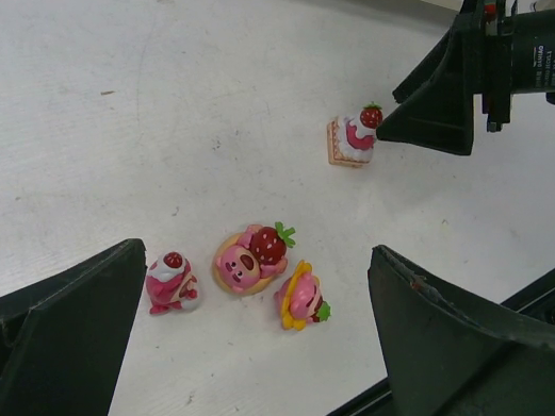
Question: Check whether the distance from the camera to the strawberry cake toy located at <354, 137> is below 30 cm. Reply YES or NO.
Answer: NO

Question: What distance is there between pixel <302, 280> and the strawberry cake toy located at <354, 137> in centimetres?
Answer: 16.4 cm

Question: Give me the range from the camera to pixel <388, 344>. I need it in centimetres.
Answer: 12.4 cm

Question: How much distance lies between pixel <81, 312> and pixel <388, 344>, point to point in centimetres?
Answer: 8.5 cm

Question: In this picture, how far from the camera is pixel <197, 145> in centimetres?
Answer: 39.8 cm

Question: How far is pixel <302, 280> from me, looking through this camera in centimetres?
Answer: 33.7 cm

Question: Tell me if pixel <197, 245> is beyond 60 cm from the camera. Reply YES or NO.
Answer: NO

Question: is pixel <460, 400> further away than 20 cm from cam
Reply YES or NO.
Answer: NO

